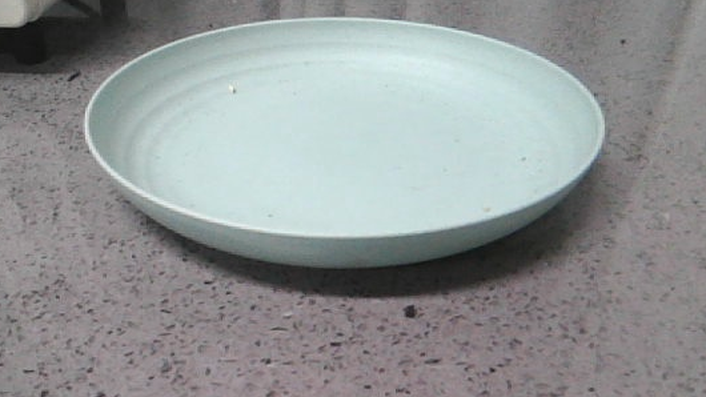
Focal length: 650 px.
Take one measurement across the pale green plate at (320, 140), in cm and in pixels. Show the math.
Physical size ≈ 18.1 cm
Edges: (88, 143), (601, 143)
Apparent size = 601 - 88 = 513 px
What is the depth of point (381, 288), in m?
0.21
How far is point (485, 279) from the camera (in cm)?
21.4
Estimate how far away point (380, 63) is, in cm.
33.8
